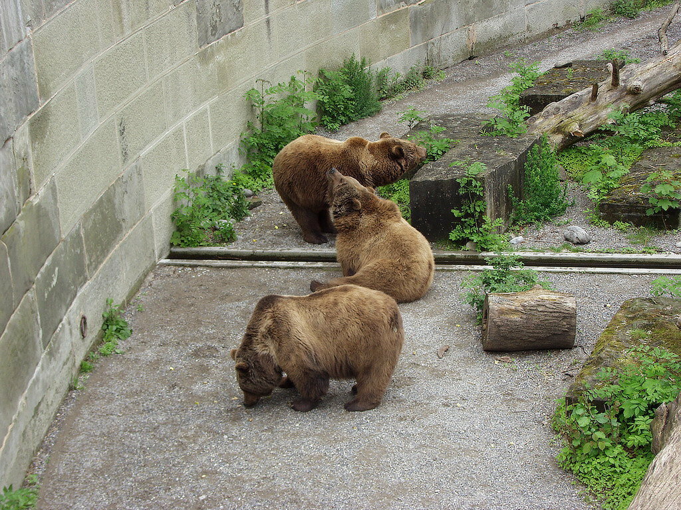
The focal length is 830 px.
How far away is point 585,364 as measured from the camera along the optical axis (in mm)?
5578

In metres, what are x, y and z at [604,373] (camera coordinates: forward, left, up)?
(5.12, -1.63, -0.73)

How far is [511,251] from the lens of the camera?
314 inches

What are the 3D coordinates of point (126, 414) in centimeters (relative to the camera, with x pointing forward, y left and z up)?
(580, 150, -112)

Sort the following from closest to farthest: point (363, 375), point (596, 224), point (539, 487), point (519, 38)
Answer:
point (539, 487) < point (363, 375) < point (596, 224) < point (519, 38)

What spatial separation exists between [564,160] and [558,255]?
103 inches

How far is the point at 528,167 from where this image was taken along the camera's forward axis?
28.7 feet

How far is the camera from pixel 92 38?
21.5ft

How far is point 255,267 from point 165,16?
258 centimetres

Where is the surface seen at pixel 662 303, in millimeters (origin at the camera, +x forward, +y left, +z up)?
(6180, -2396, -359)

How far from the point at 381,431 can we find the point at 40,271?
2510mm

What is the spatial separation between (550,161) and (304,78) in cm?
397

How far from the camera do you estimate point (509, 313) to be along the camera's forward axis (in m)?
6.12

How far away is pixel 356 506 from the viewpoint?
4645 millimetres

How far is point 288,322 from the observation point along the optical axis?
5.38 metres

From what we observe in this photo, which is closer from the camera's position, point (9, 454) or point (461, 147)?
point (9, 454)

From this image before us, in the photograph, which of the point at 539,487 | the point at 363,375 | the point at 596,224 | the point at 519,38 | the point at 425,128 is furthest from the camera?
the point at 519,38

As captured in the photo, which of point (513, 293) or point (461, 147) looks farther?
point (461, 147)

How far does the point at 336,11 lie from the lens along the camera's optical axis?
12070 millimetres

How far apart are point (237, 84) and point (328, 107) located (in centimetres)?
238

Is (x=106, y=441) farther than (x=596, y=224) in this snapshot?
No

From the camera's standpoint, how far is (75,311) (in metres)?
6.24

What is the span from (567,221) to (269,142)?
3.85 m
